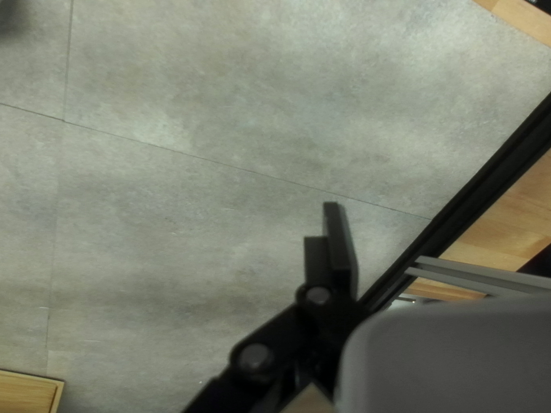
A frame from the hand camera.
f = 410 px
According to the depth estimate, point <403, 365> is 2.8 inches from the camera.
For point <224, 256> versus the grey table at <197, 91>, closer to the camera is the grey table at <197, 91>.
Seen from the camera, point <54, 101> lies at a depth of 10.6 inches.
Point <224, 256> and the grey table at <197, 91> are 6.6 inches apart.
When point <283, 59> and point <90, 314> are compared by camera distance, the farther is point <90, 314>.
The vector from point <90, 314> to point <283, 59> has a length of 13.1 inches.
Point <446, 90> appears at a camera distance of 10.9 inches.
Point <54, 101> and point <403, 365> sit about 10.7 inches from each other.
